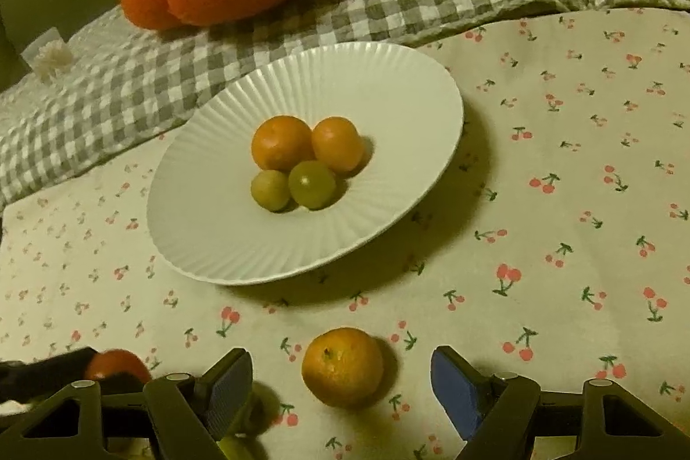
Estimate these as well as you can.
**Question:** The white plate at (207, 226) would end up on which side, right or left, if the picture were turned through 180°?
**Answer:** right

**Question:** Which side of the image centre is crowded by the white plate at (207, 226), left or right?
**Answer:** left

